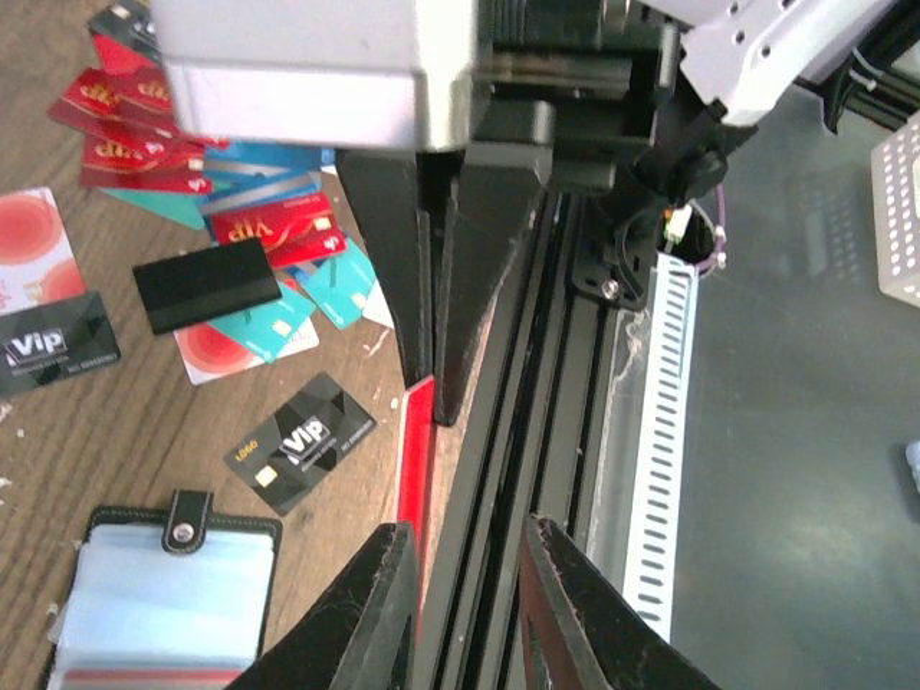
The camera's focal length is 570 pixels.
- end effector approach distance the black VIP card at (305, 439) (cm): 23.7
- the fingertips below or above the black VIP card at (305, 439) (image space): below
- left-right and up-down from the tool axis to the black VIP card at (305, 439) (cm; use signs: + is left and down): (+10.6, +13.6)
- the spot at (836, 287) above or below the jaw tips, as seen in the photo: above
